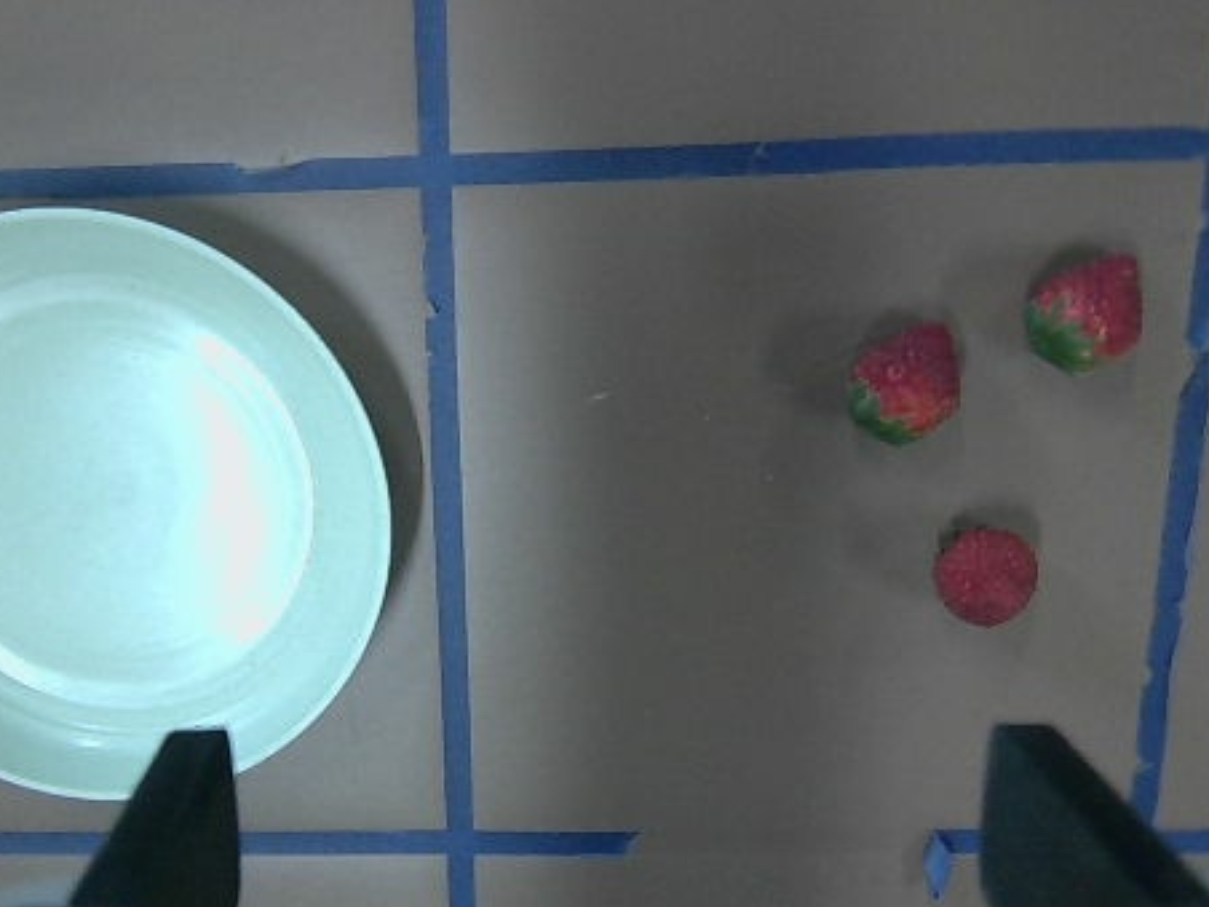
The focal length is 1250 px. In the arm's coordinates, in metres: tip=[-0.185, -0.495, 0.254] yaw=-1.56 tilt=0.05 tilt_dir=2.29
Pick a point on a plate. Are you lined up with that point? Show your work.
Plate: at (86, 488)
Going straight down, the gripper lands at: (599, 392)
Error right in the image: about -0.170 m
Error up in the image: about -0.030 m
Image right, in the arm's axes = (cos(yaw), sin(yaw)) = (cos(-1.56), sin(-1.56)) = (0.011, -1.000)
Image up, in the arm's axes = (-sin(yaw), cos(yaw)) = (1.000, 0.011)
Move = error right * image right + error up * image up = -0.170 * (0.011, -1.000) + (-0.030) * (1.000, 0.011) = (-0.032, 0.170) m
New position = tip + move = (-0.185, -0.495) + (-0.032, 0.170) = (-0.217, -0.325) m
Length of the move = sqrt((-0.032)^2 + 0.170^2) = 0.173 m
Lined up (within 0.02 m)? 0.173 >= 0.02, so no
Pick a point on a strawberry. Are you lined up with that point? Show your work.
Strawberry: at (1087, 309)
Going straight down, the gripper lands at: (599, 392)
Error right in the image: about 0.141 m
Error up in the image: about 0.029 m
Image right, in the arm's axes = (cos(yaw), sin(yaw)) = (cos(-1.56), sin(-1.56)) = (0.011, -1.000)
Image up, in the arm's axes = (-sin(yaw), cos(yaw)) = (1.000, 0.011)
Move = error right * image right + error up * image up = 0.141 * (0.011, -1.000) + 0.029 * (1.000, 0.011) = (0.031, -0.141) m
New position = tip + move = (-0.185, -0.495) + (0.031, -0.141) = (-0.154, -0.636) m
Length of the move = sqrt(0.031^2 + (-0.141)^2) = 0.144 m
Lined up (within 0.02 m)? 0.144 >= 0.02, so no
